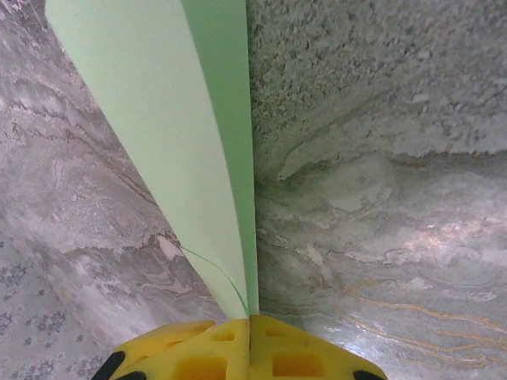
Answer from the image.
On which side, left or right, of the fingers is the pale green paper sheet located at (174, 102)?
Left
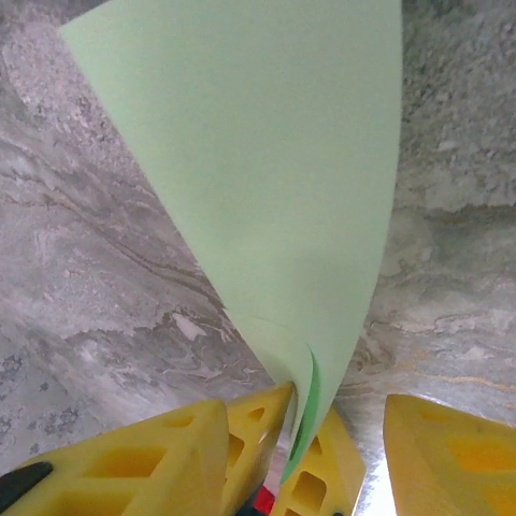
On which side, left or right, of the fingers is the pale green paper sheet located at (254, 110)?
Left
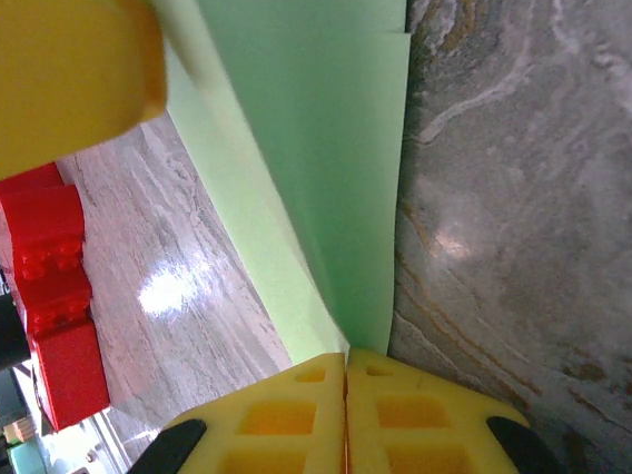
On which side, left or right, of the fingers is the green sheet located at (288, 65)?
Left
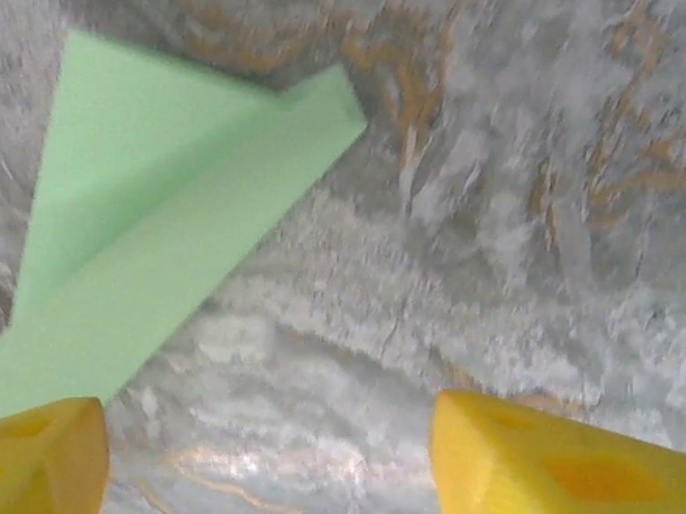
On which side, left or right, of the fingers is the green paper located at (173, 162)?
Left
